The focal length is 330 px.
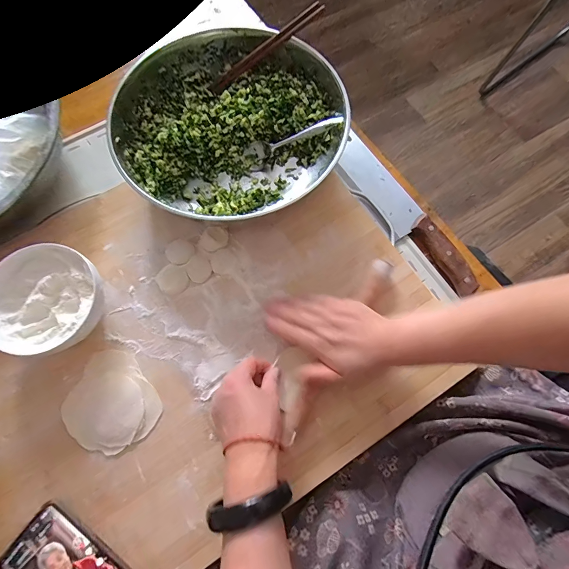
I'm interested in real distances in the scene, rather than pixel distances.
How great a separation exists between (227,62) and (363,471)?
606 mm

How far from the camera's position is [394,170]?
0.519 metres

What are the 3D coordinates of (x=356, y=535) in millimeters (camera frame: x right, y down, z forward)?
(76, 266, 353)

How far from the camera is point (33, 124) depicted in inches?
17.79

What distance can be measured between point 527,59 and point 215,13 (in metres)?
1.293

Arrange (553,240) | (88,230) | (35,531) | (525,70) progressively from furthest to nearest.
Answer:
(525,70) > (553,240) > (88,230) > (35,531)

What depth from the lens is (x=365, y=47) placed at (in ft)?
4.305

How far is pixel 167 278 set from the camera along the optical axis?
1.460 ft

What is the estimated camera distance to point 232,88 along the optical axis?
1.616ft

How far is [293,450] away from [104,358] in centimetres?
25.6

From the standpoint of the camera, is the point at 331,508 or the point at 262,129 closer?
the point at 331,508

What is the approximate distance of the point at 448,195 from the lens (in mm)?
1192

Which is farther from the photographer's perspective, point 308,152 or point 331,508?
point 308,152

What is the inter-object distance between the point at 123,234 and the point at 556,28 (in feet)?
5.685

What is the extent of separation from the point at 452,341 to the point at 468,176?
42.82 inches

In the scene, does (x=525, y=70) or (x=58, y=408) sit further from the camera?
(x=525, y=70)

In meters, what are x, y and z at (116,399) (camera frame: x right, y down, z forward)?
(-0.200, 0.137, 0.395)

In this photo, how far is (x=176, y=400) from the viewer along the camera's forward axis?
1.310ft

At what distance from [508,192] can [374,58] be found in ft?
2.424

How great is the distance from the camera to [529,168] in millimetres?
1166

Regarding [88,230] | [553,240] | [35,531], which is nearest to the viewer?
[35,531]

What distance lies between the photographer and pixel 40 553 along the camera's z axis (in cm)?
34.8

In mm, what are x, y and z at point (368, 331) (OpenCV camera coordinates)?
(91, 52, 362)
